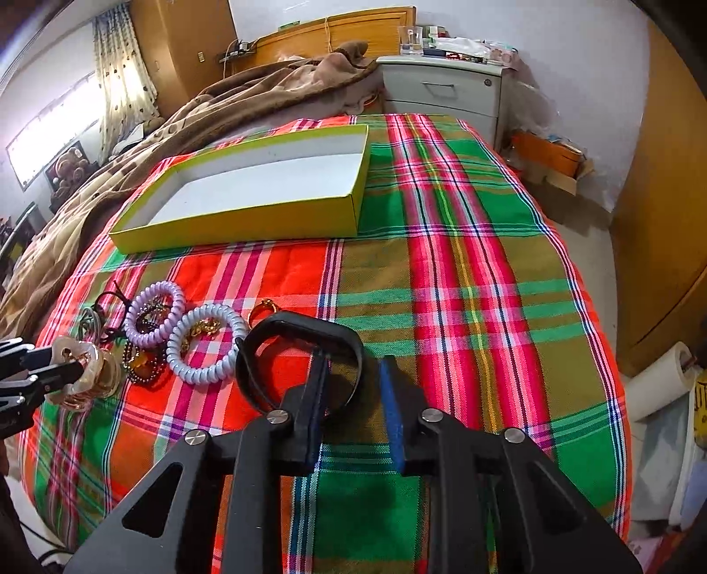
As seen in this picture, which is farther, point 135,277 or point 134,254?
point 134,254

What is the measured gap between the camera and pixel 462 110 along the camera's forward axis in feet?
2.081

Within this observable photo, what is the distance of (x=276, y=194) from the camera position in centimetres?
23.1

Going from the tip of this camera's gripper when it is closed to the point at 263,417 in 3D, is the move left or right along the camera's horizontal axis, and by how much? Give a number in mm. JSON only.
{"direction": "left", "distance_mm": 28}

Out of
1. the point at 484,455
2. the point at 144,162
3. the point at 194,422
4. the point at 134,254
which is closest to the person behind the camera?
the point at 484,455

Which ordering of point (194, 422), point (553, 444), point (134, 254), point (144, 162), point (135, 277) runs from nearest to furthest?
point (553, 444), point (194, 422), point (135, 277), point (134, 254), point (144, 162)

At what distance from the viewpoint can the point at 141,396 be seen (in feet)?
0.410

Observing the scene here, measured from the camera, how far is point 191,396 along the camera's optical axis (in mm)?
125

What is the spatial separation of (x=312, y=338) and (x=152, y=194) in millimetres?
314

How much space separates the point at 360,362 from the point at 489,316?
0.075 metres

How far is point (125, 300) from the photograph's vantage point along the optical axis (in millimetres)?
172

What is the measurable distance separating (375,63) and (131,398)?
1053 millimetres

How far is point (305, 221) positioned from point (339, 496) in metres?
0.160

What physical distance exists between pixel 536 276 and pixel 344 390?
136 mm

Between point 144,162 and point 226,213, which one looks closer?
point 226,213

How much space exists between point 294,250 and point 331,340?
0.269ft

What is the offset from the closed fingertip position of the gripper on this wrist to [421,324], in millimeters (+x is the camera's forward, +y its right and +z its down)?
(9, 35, -22)

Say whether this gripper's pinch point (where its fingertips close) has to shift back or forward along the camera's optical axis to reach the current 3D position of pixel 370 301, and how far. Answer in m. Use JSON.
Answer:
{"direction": "forward", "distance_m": 0.022}

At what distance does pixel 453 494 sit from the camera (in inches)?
1.85

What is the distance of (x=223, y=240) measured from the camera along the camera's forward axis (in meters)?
0.197

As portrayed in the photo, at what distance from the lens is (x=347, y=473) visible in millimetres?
97

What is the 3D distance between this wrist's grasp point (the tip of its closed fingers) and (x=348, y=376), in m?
0.004

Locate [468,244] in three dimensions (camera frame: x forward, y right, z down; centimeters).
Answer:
(16.8, 7.8, -3.5)

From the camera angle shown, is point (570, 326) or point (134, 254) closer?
point (570, 326)

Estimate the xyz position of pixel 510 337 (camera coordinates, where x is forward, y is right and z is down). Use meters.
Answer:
(0.126, 0.084, 0.022)

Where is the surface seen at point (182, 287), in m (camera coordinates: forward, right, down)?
(0.179, -0.129, -0.007)

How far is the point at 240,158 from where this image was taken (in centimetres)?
28.4
